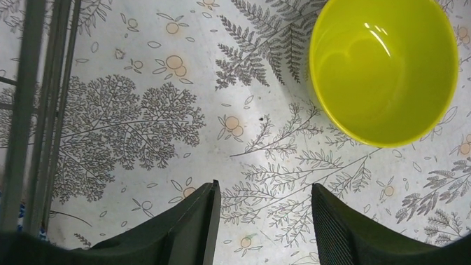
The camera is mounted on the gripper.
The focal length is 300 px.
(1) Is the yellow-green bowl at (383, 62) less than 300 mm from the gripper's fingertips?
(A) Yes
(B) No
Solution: A
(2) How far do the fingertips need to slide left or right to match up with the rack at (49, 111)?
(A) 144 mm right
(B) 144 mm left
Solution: B
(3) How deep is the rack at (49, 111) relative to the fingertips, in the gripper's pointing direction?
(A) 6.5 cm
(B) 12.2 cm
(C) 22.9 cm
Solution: A
